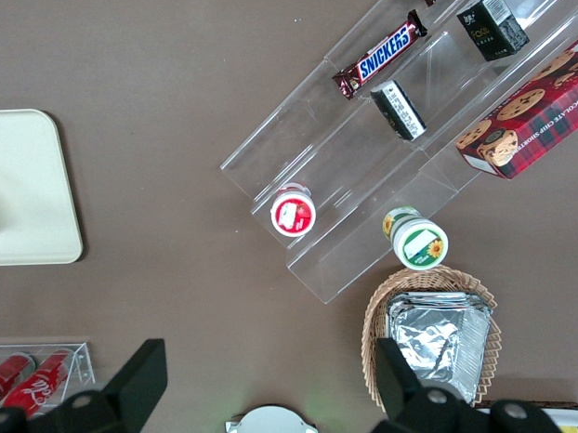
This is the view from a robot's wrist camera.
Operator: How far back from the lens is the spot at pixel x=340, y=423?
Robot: approx. 0.732m
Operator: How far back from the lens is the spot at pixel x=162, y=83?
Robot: approx. 0.555m
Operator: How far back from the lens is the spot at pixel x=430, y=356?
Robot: approx. 0.603m
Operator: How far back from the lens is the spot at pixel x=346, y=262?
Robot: approx. 0.523m
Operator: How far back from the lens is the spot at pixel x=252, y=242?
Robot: approx. 0.625m
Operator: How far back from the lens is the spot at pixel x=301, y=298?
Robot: approx. 0.652m
